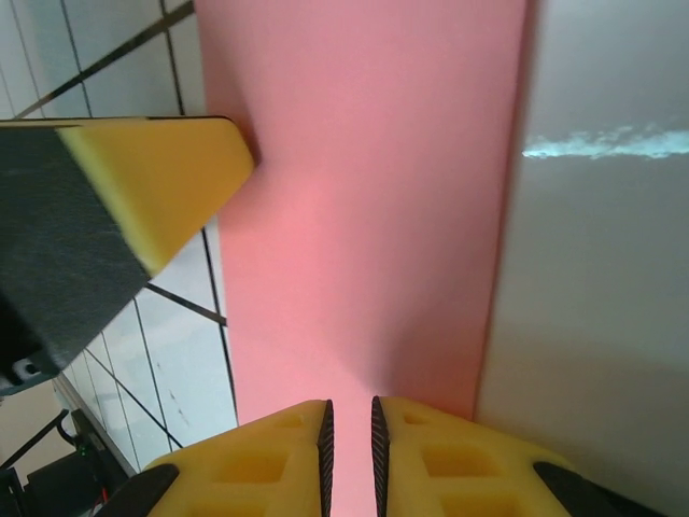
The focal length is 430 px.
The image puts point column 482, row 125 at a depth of 2.7 in.
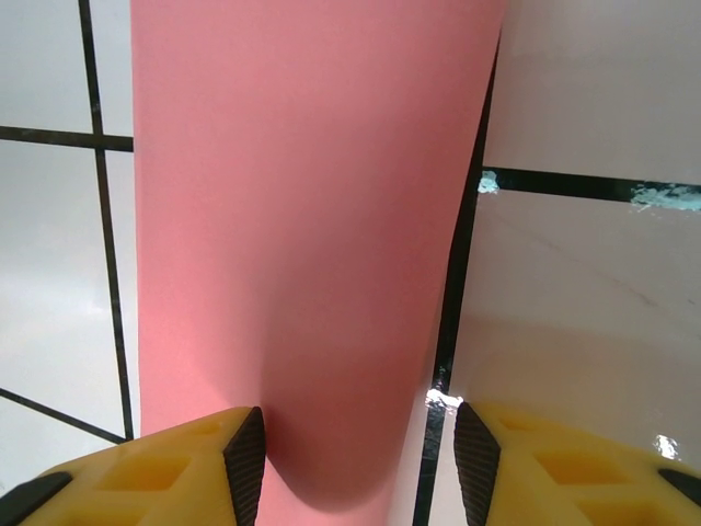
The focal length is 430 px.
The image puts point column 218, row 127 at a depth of 4.0 in.
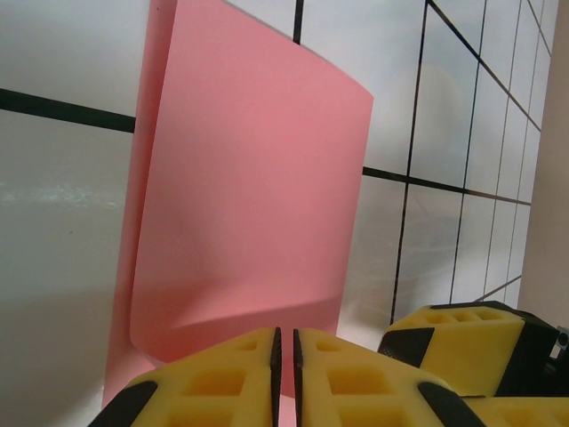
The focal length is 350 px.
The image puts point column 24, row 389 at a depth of 3.0 in.
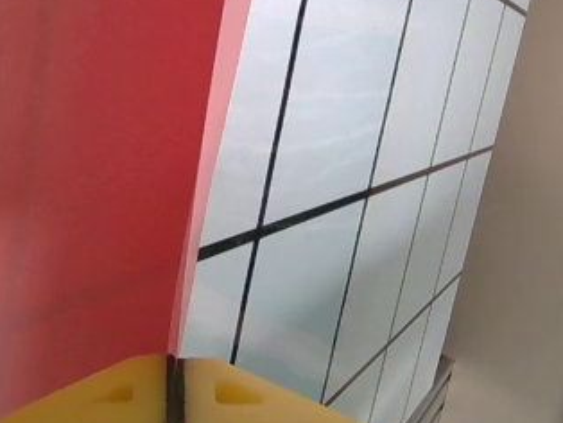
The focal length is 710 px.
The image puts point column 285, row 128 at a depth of 8.2 in.
